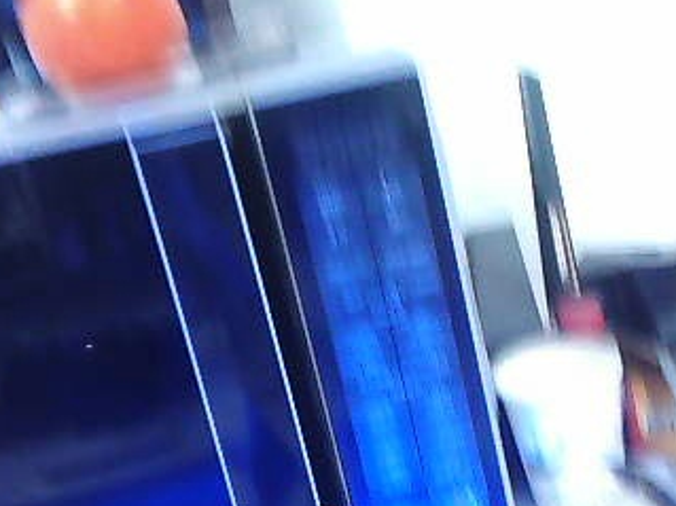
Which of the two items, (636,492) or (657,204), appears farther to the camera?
(657,204)

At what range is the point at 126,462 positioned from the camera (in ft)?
1.530

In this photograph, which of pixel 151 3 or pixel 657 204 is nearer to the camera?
pixel 151 3

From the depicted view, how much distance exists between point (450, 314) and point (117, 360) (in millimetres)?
154

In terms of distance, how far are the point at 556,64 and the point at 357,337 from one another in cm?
48.2

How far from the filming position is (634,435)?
0.542 m

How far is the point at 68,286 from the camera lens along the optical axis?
0.445 meters

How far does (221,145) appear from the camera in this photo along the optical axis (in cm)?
39.1

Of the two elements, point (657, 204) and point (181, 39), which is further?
point (657, 204)

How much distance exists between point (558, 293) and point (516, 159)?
0.247 m

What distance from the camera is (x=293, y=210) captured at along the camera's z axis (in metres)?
0.428

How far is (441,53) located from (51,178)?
481 millimetres

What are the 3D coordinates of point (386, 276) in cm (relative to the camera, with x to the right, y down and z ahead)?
(2.2, 1.1, 43.5)

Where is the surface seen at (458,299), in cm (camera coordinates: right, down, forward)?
(5.5, 2.1, 43.6)

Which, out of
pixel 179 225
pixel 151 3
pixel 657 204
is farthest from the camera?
pixel 657 204

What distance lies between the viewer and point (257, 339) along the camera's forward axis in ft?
1.340

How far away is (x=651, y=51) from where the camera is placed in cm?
83.3

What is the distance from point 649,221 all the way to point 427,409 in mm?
499

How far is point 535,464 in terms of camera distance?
0.521 meters

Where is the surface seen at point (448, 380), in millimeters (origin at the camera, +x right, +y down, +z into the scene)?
(51, 59, 445)

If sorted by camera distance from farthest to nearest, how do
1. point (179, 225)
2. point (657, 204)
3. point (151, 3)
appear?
point (657, 204)
point (151, 3)
point (179, 225)

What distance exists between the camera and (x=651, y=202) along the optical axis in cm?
86.6

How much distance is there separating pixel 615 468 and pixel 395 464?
0.474 feet
